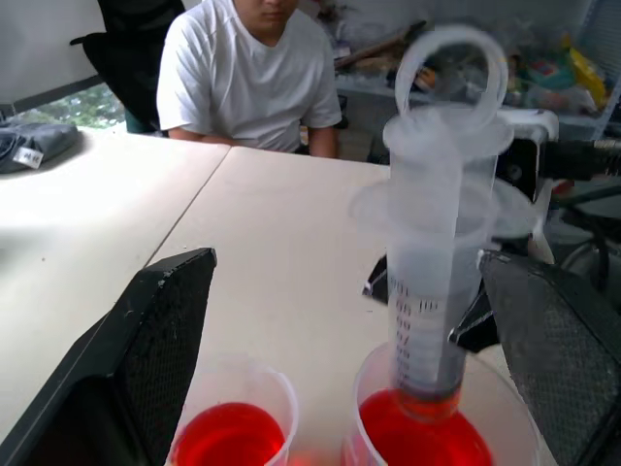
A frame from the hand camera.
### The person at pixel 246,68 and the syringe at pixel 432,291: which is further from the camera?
The person, I'd say.

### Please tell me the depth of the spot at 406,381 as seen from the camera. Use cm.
I'd say 17.7 centimetres.

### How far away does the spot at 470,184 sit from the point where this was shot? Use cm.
Somewhere near 11.6 centimetres.

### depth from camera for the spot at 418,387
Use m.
That's 0.174 metres.

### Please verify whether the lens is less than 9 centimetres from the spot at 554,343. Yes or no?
yes

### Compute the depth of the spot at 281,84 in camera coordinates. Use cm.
Its depth is about 98.1 centimetres.

